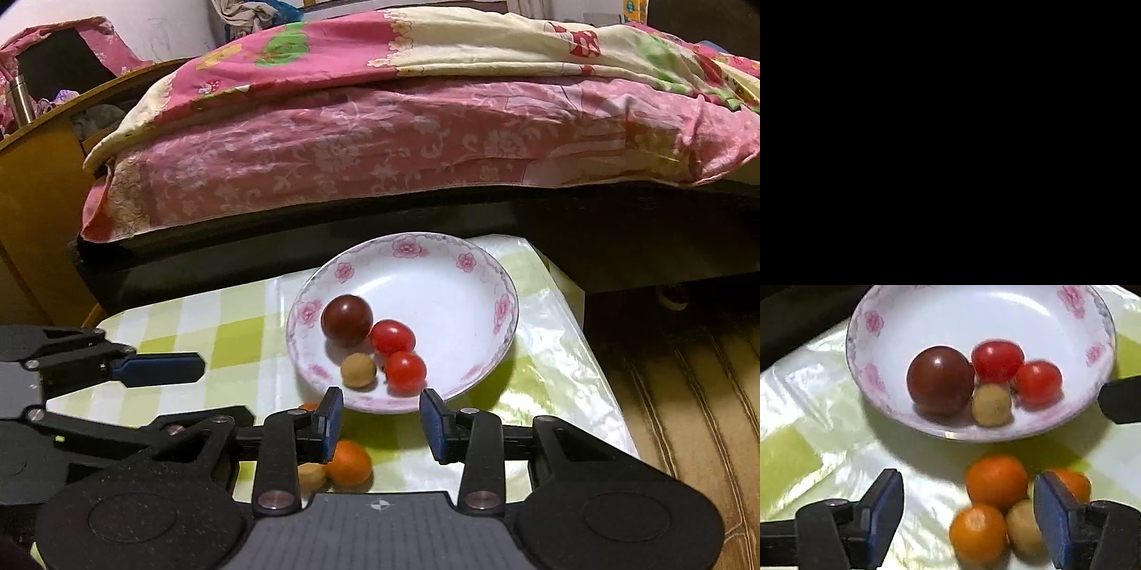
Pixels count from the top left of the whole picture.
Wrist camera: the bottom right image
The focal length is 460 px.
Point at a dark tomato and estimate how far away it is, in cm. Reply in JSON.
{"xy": [940, 381], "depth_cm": 26.8}
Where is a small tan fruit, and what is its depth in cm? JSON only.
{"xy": [991, 404], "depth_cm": 26.7}
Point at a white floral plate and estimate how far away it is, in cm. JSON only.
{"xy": [1052, 298], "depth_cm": 34.4}
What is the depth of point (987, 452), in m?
0.277
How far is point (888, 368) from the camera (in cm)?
30.7
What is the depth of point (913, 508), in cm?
25.3
